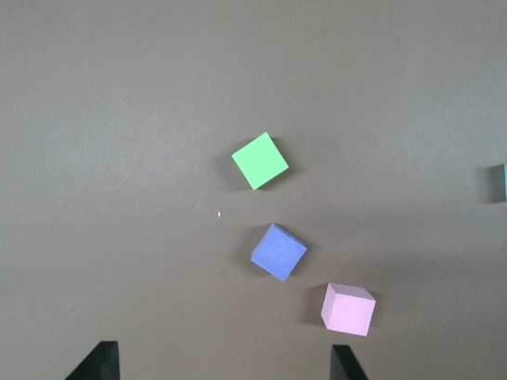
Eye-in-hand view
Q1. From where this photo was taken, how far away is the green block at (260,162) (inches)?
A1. 20.7 inches.

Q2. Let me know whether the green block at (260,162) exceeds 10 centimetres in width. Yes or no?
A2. No.

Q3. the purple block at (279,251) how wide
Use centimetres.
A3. 6.4 centimetres.

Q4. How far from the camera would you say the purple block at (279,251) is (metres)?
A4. 0.540 metres.

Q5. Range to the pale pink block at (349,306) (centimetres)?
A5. 54.3 centimetres.

